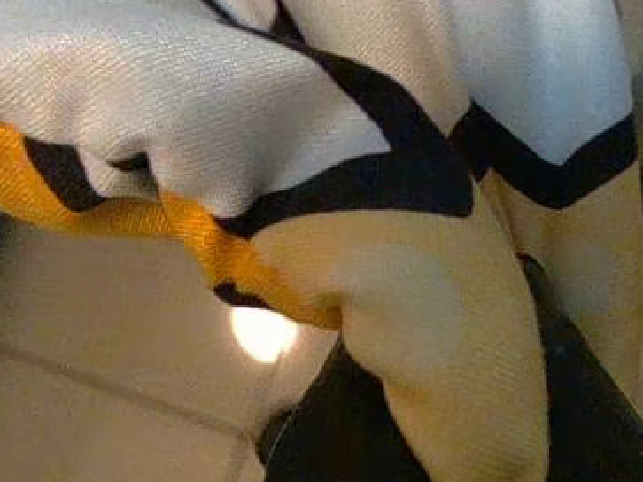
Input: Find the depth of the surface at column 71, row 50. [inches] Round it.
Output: The image puts the surface at column 71, row 50 at a depth of 3 inches.
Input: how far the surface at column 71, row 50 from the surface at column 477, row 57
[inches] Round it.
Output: distance from the surface at column 71, row 50 to the surface at column 477, row 57 is roughly 2 inches
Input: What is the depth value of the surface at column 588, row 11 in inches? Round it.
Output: Measured from the camera, the surface at column 588, row 11 is 4 inches away.
